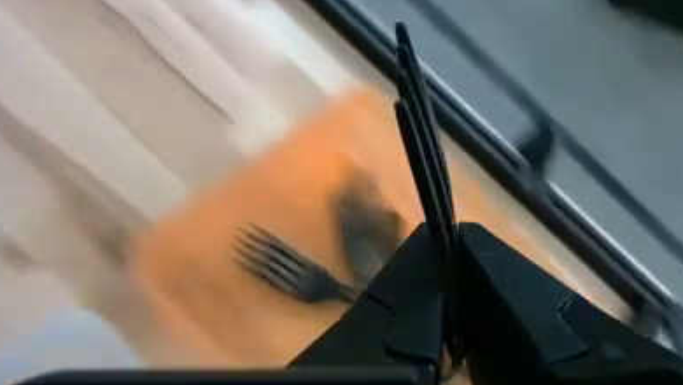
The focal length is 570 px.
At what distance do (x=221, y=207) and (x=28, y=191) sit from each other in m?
0.11

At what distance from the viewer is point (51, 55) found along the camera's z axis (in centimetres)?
38.2

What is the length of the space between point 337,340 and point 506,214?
0.40 metres

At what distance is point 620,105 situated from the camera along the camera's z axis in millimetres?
1943

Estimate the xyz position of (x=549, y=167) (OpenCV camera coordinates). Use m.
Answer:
(0.164, -0.020, 0.436)

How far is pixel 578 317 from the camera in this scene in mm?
68

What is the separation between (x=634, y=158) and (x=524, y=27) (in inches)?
23.54

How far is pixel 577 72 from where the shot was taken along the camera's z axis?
193.3 centimetres

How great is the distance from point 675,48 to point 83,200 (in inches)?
99.04

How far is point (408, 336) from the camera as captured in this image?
0.07 meters

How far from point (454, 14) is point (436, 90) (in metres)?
1.50

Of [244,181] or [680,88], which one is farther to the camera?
[680,88]

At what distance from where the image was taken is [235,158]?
39.2cm

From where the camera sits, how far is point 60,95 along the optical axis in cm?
37.3

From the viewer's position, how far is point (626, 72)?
6.667 ft

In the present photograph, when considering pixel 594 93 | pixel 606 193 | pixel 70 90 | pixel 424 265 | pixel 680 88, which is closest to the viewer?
pixel 424 265

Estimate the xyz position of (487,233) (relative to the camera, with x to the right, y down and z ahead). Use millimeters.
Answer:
(26, 7, 99)

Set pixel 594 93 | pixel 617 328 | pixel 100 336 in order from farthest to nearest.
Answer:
pixel 594 93
pixel 100 336
pixel 617 328

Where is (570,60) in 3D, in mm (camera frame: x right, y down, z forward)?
(822, -474, 1951)

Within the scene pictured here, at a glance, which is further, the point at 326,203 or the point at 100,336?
the point at 326,203

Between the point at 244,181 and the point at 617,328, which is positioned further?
the point at 244,181

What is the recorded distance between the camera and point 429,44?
1.75 meters

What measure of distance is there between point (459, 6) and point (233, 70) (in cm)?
161.9
